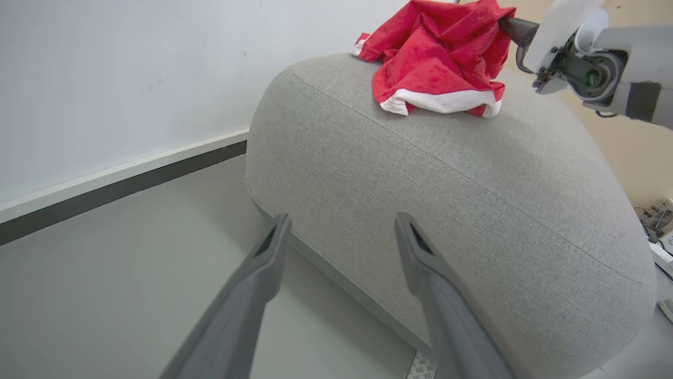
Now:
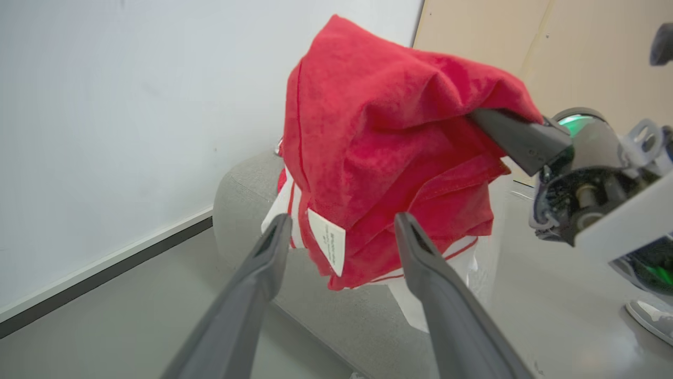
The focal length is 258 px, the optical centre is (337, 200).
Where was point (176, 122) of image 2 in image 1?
out of view
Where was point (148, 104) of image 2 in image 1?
out of view
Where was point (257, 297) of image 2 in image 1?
on the gripper
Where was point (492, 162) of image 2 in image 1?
moved
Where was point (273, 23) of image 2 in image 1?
out of view
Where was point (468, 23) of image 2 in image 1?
out of view
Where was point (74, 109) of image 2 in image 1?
out of view
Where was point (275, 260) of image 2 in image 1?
on the gripper
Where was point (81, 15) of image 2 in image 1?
out of view
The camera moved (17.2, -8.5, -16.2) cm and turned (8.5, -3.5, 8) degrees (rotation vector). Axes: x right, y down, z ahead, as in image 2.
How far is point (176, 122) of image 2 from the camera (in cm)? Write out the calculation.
In image 1: out of view, so can't triangulate
Depth ≈ 62.2 cm
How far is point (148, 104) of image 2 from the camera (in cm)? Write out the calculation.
In image 1: out of view, so can't triangulate
Depth ≈ 55.6 cm
